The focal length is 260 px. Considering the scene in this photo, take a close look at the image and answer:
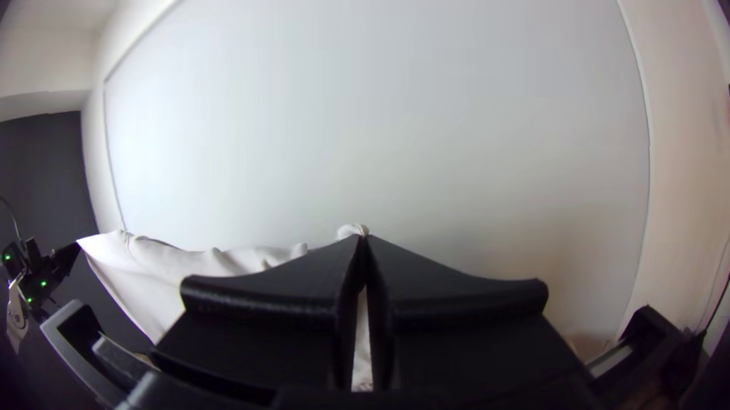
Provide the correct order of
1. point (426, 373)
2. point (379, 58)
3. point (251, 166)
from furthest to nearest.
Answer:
point (251, 166) → point (379, 58) → point (426, 373)

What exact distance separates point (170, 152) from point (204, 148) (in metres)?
0.119

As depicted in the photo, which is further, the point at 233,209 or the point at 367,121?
the point at 233,209

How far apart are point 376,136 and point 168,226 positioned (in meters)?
0.505

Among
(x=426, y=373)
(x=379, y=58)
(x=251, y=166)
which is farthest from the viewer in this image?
(x=251, y=166)

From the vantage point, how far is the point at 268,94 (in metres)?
0.370

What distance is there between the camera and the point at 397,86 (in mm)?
322

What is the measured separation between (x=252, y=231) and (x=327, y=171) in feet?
0.562

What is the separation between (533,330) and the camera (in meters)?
0.037

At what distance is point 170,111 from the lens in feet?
1.411

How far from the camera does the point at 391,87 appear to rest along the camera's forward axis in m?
0.324

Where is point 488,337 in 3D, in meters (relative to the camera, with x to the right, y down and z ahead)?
(0.024, 0.031, 0.038)

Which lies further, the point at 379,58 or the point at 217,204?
the point at 217,204

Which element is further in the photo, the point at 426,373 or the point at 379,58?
the point at 379,58

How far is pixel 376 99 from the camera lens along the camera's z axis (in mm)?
330

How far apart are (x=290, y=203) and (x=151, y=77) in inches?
19.46

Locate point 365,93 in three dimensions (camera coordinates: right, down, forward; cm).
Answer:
(0.2, -10.6, 33.3)

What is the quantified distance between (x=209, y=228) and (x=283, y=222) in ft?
0.581

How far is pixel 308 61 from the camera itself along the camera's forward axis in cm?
35.0

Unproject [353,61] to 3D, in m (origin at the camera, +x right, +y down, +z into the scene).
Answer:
(-0.013, -0.154, 0.334)

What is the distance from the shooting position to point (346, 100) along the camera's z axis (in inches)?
13.40

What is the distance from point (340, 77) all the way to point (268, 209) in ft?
0.738

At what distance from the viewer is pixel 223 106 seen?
15.50 inches
